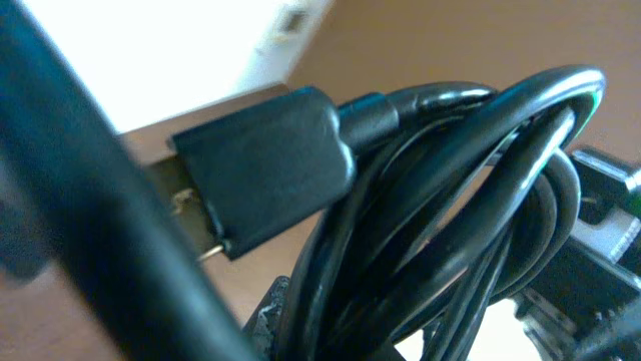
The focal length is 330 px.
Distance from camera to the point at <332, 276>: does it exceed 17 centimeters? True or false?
False.

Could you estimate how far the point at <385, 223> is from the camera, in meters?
0.078 meters.

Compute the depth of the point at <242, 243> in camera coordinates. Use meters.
0.057 meters.

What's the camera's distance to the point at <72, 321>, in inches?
14.5 inches.

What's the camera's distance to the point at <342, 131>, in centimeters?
6.6 centimeters.

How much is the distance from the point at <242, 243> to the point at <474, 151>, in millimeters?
55 millimeters.

